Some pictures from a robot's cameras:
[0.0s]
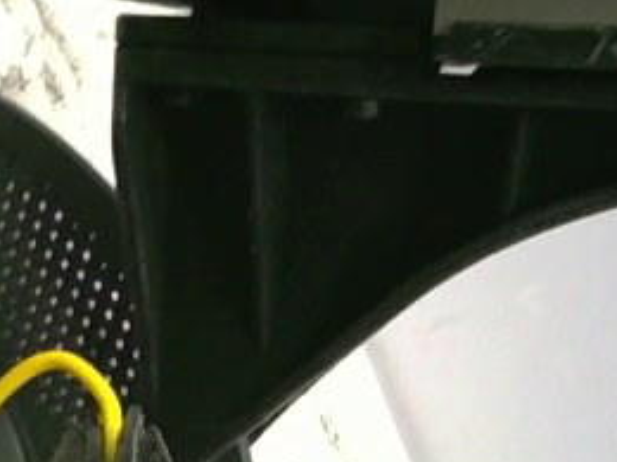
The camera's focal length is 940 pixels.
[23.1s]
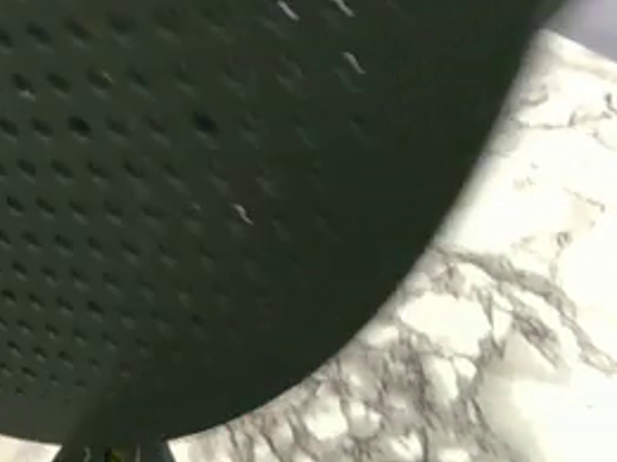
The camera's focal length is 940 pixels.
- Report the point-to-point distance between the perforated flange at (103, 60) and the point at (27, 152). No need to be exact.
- I'd say 18 millimeters.
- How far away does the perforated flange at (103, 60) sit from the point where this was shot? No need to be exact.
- The perforated flange at (103, 60) sits about 84 millimeters away.
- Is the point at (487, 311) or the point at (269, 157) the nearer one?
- The point at (269, 157), it seems.
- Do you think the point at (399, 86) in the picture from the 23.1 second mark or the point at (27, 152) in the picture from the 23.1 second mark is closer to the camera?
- The point at (399, 86) in the picture from the 23.1 second mark is closest.
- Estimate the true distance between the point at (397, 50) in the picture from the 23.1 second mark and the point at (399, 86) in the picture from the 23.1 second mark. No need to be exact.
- ~3 millimeters
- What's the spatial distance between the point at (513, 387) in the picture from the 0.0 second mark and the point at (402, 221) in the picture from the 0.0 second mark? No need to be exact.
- About 491 millimeters, straight-line.
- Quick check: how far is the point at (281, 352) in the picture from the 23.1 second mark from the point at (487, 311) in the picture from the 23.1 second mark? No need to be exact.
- 462 millimeters
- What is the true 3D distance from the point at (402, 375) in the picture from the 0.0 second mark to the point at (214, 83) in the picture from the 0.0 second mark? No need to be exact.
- Roughly 536 millimeters.
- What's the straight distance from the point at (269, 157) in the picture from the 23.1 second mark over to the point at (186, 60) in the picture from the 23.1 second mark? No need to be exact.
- Roughly 11 millimeters in a straight line.
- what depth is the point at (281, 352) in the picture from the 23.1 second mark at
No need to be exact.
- About 103 millimeters.
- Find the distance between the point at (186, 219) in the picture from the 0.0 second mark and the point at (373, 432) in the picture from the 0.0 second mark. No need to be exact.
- Just about 478 millimeters.
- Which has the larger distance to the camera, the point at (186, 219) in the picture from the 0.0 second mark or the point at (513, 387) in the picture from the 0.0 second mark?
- the point at (513, 387) in the picture from the 0.0 second mark
